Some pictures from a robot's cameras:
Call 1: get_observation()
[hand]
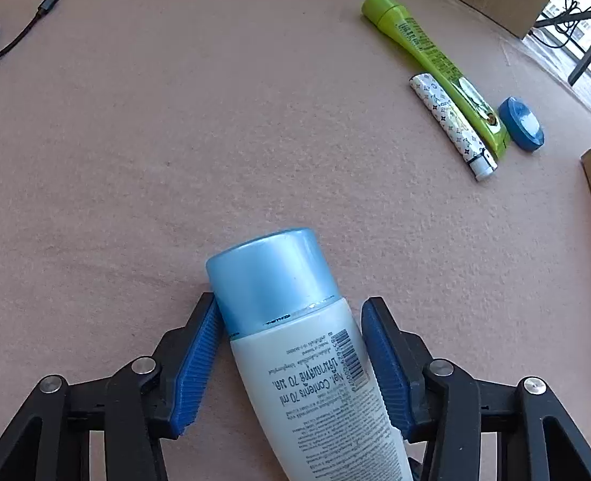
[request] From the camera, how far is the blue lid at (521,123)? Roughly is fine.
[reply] about 21 cm
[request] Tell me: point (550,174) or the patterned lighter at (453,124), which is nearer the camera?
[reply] the patterned lighter at (453,124)
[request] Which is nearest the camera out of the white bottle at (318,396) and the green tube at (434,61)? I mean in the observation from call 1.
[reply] the white bottle
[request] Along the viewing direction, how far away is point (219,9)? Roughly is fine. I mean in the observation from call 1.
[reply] about 18 cm
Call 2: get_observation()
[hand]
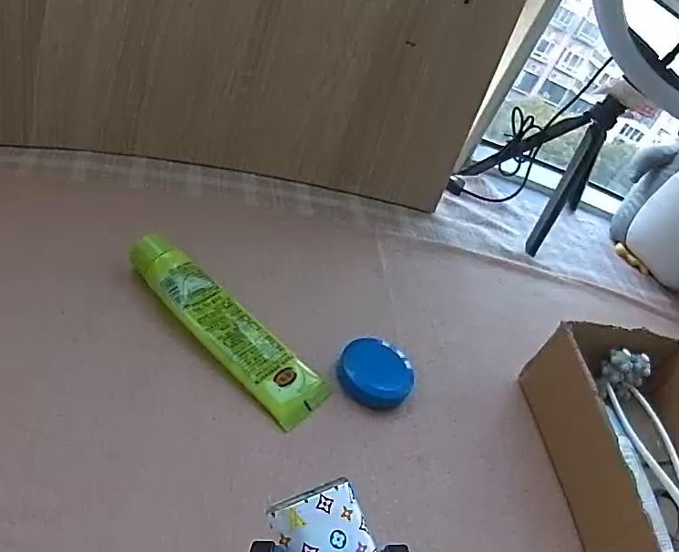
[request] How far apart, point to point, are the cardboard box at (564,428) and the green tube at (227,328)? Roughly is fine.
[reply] about 23 cm
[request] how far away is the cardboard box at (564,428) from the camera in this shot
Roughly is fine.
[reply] about 35 cm
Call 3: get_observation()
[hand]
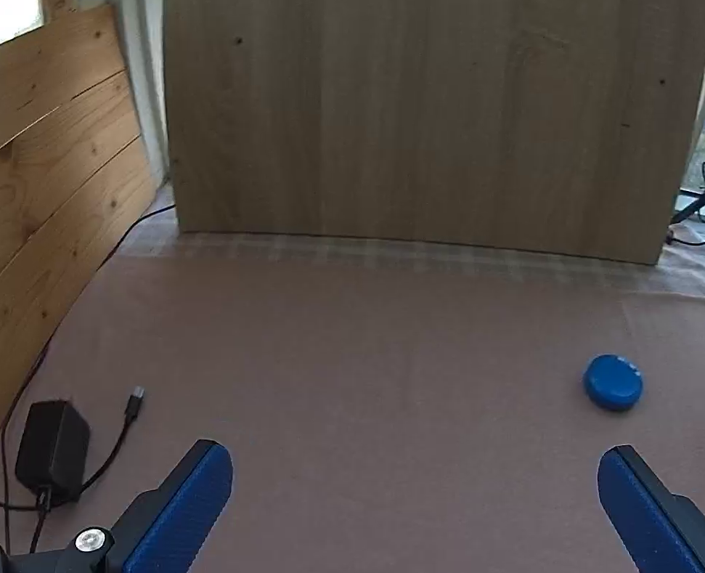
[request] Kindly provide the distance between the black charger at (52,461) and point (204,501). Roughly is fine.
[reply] about 23 cm
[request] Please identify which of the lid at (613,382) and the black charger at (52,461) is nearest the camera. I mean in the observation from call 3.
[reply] the black charger
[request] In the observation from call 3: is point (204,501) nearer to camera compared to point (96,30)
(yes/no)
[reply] yes
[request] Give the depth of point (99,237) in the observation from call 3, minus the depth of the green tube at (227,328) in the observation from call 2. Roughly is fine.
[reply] 12 cm
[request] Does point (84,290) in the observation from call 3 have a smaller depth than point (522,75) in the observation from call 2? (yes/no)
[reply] yes
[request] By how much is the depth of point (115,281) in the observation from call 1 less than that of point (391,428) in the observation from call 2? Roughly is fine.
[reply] 21 cm
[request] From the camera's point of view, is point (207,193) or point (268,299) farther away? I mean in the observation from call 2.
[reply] point (207,193)
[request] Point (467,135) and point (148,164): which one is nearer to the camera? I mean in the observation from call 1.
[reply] point (148,164)
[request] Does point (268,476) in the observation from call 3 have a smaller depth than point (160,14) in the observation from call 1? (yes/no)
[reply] no
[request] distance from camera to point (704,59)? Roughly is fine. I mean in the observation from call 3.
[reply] about 30 cm
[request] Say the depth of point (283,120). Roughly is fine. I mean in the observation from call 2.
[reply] about 47 cm
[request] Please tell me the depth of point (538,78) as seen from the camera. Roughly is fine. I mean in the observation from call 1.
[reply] about 29 cm
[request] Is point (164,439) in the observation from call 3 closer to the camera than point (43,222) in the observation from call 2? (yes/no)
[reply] yes
